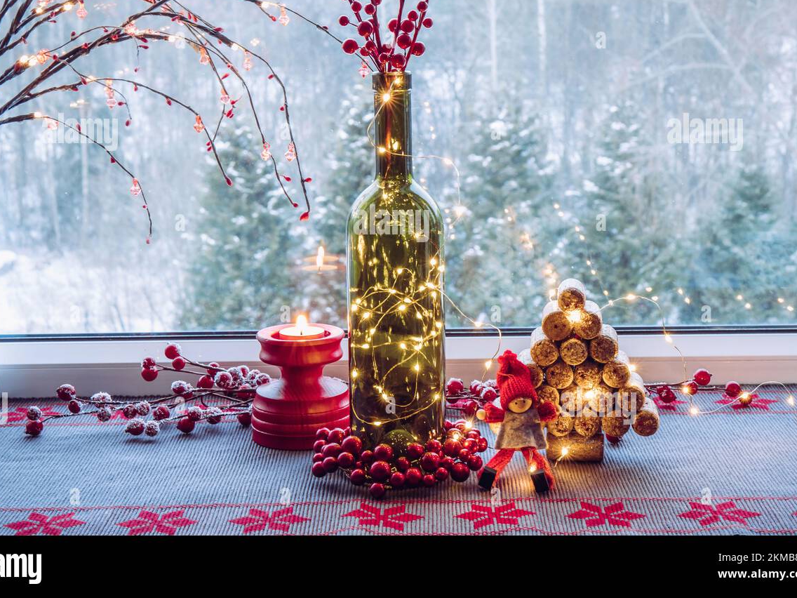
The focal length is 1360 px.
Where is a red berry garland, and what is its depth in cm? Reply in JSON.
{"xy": [403, 462], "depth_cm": 102.0}
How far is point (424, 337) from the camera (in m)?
1.042
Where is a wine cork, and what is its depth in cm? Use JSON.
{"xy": [576, 448], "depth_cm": 106.5}
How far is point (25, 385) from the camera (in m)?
1.249
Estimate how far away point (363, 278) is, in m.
1.042
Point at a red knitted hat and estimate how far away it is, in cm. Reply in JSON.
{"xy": [513, 380], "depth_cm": 102.7}
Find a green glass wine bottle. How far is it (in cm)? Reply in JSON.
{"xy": [396, 288], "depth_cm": 103.8}
